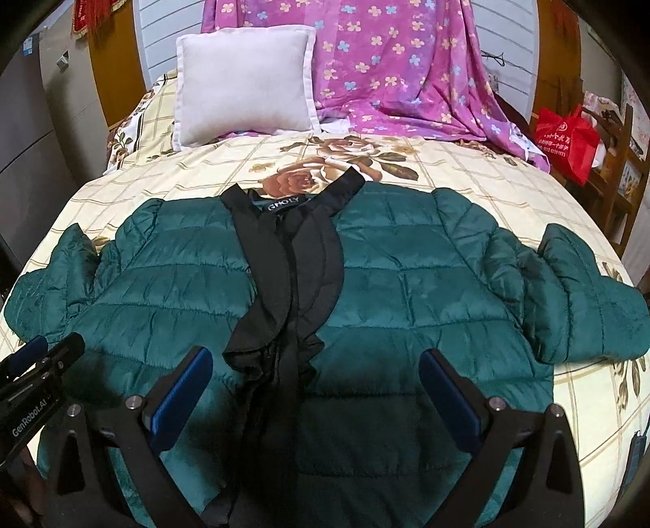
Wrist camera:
Can the camera see the white pillow right now? Answer yes or no.

yes

Distance of the dark green quilted puffer jacket at column 406, row 276 from camera < 10 centimeters? Answer yes or no.

no

quick q: the cream checked floral sheet at column 447, row 171 under 20 centimeters from the cam? Answer yes or no.

no

Please tell me the depth of the draped purple floral cloth at column 406, row 73 as seen from the camera. [centimetres] Digits only.

56.4

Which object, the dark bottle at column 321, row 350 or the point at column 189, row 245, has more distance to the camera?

no dark bottle in view

